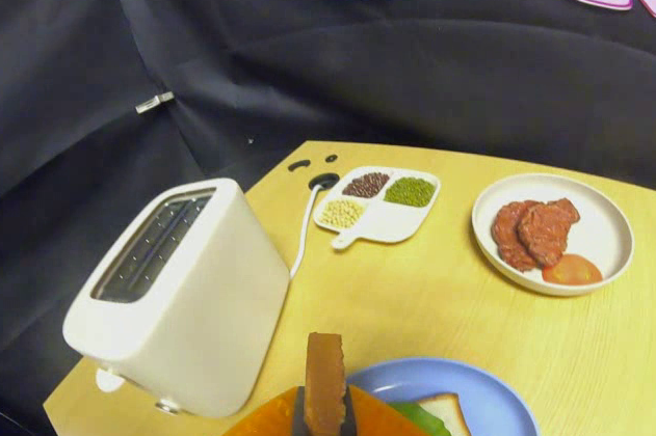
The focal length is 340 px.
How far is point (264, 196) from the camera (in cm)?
58.6
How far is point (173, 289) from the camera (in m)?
0.22
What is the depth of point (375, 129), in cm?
62.5
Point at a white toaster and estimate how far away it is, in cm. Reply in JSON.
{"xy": [184, 294], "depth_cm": 22.8}
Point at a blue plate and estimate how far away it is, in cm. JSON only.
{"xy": [501, 409], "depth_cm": 21.8}
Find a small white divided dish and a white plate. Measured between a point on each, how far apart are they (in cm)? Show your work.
Small white divided dish: at (382, 221), depth ~ 43.0 cm
White plate: at (595, 225), depth ~ 32.7 cm
Difference in the image plane ~ 26.3 cm
Depth difference = 43.0 - 32.7 = 10.3 cm
Distance = sqrt(difference in the image plane**2 + depth difference**2) = sqrt(26.3**2 + 10.3**2) = 28.2 cm
